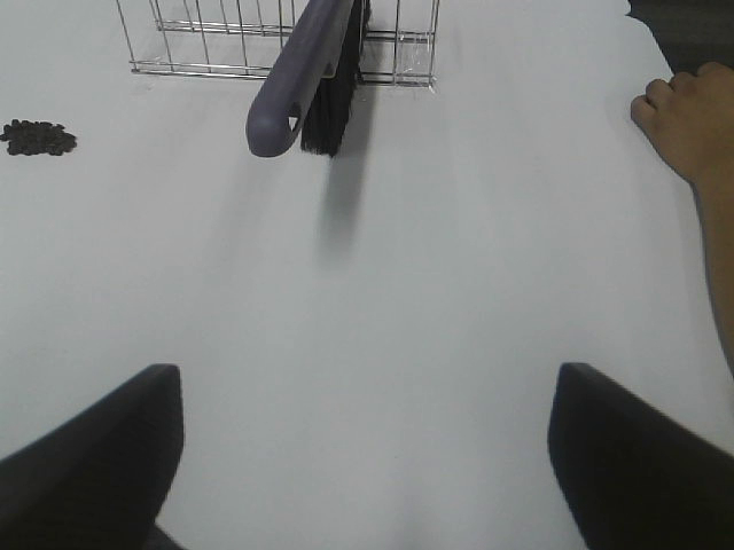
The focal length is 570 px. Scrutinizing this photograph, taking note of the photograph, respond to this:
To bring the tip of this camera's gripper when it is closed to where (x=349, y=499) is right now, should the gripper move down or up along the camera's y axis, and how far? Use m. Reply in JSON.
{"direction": "down", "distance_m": 0.106}

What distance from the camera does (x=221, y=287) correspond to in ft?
1.348

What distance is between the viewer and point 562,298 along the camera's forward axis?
417 mm

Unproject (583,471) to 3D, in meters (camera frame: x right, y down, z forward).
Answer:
(0.040, 0.040, 0.106)

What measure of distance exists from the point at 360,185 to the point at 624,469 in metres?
0.405

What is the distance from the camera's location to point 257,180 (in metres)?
0.481

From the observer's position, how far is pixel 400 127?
1.753ft

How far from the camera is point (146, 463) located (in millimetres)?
100

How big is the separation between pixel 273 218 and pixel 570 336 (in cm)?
23.8

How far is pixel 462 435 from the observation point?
350 millimetres

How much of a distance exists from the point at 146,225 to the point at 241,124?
13.8cm

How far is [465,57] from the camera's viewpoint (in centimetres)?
60.9

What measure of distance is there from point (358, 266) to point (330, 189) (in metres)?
0.084

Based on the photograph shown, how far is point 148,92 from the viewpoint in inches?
21.66

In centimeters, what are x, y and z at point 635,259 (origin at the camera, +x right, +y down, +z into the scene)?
(20.6, 0.3, 44.4)

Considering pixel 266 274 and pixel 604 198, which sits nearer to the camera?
pixel 266 274

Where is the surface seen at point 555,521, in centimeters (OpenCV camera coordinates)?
(10.5, 14.8, 32.2)

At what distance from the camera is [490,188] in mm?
487

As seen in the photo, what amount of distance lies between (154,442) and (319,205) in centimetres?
37.1

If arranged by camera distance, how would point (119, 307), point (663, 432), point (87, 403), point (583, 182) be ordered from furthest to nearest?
point (583, 182)
point (119, 307)
point (87, 403)
point (663, 432)

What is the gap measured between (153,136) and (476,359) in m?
0.339

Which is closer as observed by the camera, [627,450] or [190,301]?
[627,450]

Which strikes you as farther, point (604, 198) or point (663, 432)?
point (604, 198)

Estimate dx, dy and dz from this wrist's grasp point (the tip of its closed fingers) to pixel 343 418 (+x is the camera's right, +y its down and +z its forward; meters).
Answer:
(-0.015, 0.069, 0.233)

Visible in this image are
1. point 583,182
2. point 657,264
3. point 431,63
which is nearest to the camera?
point 657,264

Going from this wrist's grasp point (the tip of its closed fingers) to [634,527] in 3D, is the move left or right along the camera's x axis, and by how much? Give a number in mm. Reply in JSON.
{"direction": "right", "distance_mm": 41}

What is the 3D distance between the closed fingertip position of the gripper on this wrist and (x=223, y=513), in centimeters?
23.9
